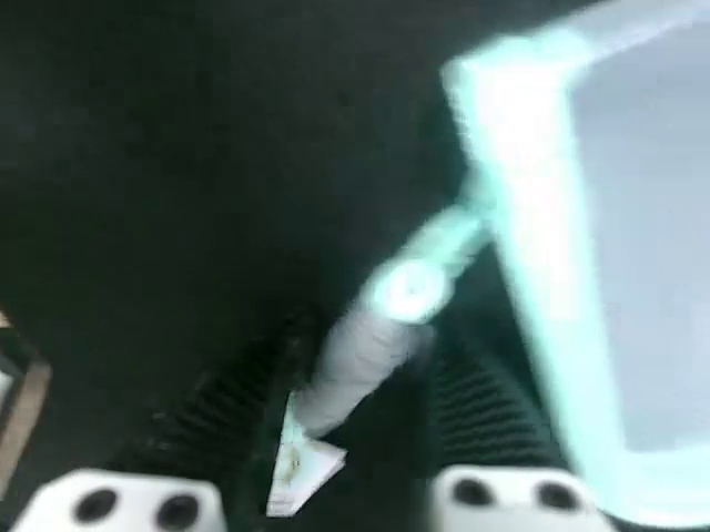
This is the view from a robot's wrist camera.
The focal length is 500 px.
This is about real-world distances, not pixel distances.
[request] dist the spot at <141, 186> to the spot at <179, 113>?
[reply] about 1.8 cm
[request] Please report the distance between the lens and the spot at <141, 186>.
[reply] about 10.5 cm
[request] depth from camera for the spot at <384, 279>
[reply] about 11.2 cm
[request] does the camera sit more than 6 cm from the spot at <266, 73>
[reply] yes
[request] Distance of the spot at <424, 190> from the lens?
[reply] about 10.4 cm
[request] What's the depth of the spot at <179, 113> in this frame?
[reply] about 9.9 cm
